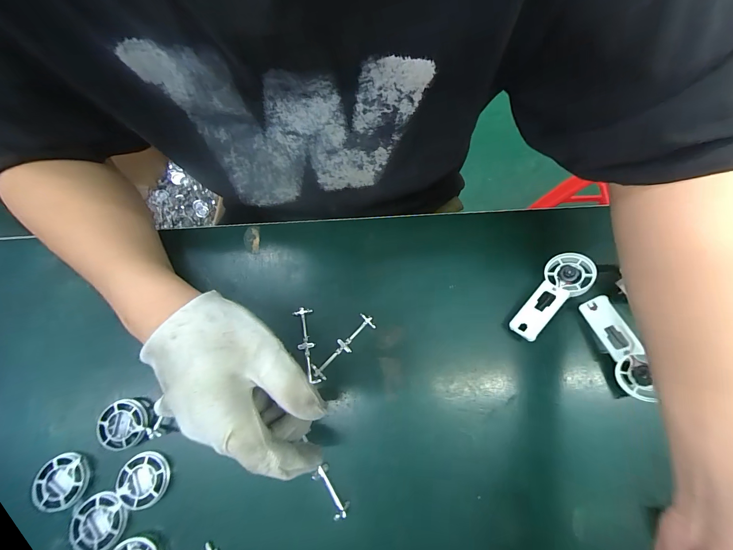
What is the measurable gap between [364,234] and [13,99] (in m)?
0.281

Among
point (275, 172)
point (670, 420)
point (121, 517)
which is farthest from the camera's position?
point (275, 172)

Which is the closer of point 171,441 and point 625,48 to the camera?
point 625,48

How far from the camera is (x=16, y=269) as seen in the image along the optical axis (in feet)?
0.912

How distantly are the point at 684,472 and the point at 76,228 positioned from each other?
433mm

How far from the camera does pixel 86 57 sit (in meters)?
0.213

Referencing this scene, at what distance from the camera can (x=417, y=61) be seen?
0.234 m

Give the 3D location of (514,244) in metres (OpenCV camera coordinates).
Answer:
(0.156, -0.032, 0.327)

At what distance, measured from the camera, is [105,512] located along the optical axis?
247mm

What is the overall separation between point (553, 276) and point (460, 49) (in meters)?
0.213

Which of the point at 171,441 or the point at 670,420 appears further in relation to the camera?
the point at 171,441

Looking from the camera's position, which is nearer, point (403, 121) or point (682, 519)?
point (682, 519)

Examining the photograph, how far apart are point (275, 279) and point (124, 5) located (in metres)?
0.214

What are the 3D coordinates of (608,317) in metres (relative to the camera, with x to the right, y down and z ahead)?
(0.220, 0.039, 0.282)

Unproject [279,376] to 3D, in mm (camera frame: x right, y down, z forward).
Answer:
(-56, 65, 199)

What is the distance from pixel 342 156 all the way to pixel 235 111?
0.112 meters

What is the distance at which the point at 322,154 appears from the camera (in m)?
0.340

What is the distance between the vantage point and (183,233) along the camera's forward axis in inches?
11.79

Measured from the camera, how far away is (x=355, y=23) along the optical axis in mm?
212

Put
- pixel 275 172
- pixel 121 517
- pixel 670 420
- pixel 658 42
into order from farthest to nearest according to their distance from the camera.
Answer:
pixel 275 172 > pixel 121 517 > pixel 670 420 > pixel 658 42

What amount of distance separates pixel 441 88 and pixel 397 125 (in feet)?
0.193

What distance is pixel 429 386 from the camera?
0.282 metres

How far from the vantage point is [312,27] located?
21.0 cm
